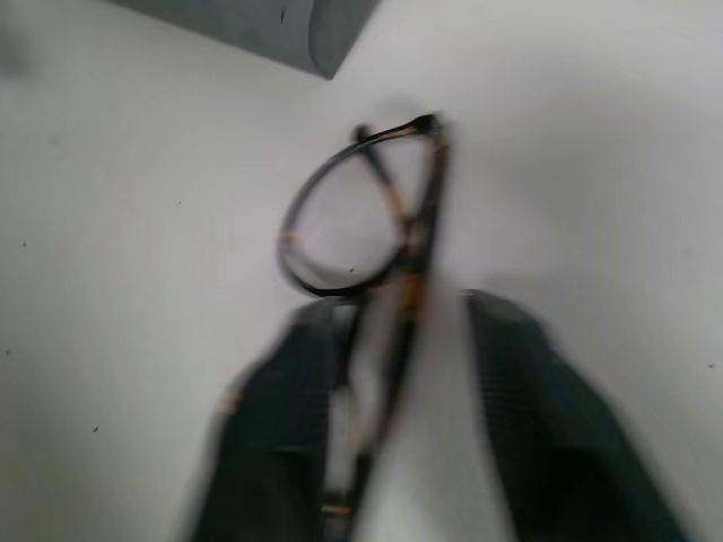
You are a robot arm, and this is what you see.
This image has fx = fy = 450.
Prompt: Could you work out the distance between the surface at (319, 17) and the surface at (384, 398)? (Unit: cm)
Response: 11.2 cm or so.

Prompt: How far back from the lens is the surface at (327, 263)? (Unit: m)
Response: 0.130 m or so.

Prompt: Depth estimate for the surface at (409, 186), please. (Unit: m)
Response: 0.133 m from the camera.

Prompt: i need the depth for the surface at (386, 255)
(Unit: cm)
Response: 12.7 cm or so.

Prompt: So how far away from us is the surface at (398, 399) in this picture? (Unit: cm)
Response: 10.9 cm, roughly.

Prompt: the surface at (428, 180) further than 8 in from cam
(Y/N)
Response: N

